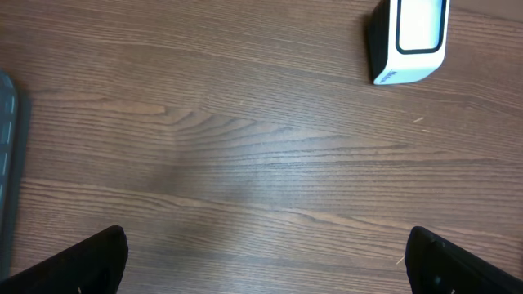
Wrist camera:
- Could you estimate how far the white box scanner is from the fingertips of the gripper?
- Approx. 38.6 cm
